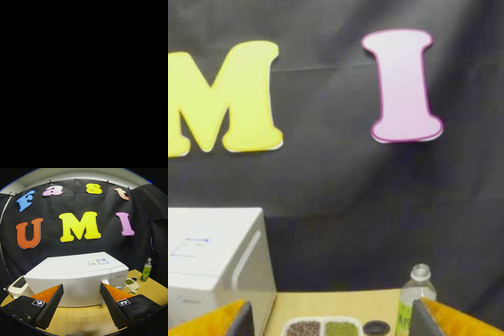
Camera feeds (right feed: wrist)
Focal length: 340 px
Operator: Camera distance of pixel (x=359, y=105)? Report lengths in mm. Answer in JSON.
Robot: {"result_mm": 760}
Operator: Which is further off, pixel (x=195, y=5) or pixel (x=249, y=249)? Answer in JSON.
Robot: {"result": "pixel (x=195, y=5)"}
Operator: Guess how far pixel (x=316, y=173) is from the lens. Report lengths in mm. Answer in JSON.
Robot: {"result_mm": 793}
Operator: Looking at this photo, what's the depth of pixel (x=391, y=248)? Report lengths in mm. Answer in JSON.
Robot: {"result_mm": 819}
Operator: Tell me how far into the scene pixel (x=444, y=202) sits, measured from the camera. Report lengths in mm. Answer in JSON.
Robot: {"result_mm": 784}
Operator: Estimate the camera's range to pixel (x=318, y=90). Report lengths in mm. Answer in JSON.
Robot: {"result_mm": 768}
